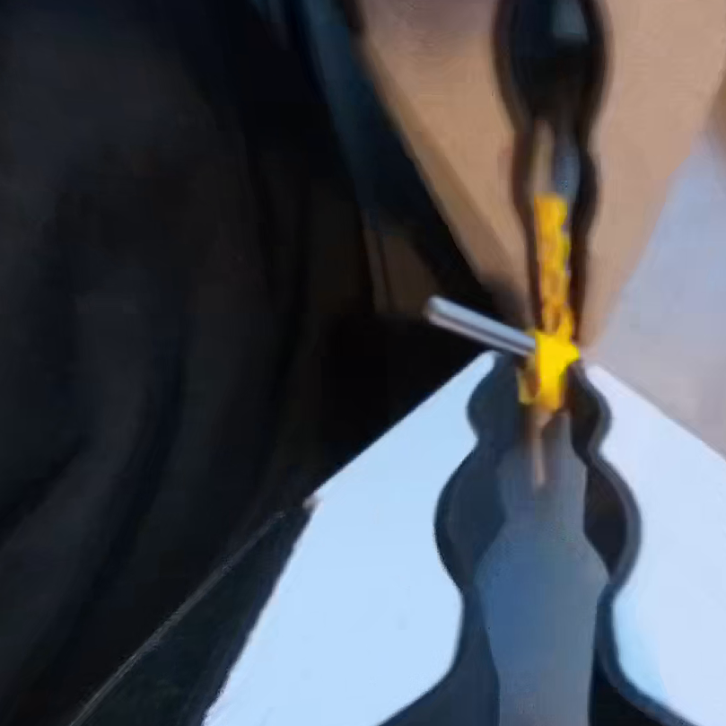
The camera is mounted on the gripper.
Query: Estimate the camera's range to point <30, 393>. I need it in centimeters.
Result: It's 13 cm away.
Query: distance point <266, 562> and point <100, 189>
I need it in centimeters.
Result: Around 8 cm.
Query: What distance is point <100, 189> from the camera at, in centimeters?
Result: Approximately 14 cm.
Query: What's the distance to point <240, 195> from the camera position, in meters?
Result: Roughly 0.17 m from the viewpoint.
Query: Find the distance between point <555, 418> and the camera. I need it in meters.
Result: I'd say 0.15 m.
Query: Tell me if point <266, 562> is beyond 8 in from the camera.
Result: No
